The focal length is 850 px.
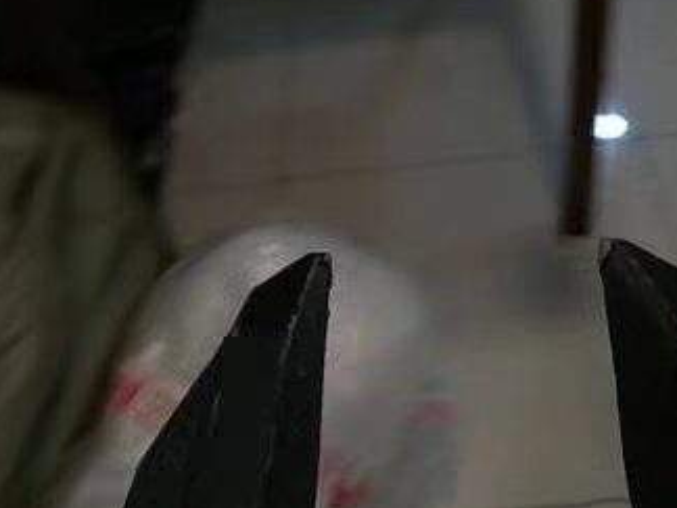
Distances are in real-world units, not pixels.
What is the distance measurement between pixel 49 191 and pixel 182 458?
742 mm

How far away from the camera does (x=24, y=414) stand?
684mm

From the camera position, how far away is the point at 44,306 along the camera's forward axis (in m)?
0.70

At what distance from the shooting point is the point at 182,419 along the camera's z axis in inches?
3.40

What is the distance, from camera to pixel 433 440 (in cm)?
91.9

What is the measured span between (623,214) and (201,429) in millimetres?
1126

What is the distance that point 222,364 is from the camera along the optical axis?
0.294 ft

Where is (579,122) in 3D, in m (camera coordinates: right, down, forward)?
(0.276, -0.150, 0.948)

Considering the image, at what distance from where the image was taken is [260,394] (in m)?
0.09

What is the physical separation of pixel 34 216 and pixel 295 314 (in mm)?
703

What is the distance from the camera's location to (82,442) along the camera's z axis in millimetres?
764

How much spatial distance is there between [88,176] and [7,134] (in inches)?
3.26

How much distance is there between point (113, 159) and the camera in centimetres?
87.0

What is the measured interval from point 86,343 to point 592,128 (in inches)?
23.12

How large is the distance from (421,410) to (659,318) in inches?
28.69

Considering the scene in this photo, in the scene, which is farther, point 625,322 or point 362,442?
point 362,442

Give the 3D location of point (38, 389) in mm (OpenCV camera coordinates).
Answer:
(-234, 105, 696)

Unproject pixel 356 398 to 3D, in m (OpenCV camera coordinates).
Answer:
(0.016, 0.122, 0.743)

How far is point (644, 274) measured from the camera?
95mm

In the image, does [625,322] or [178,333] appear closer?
[625,322]
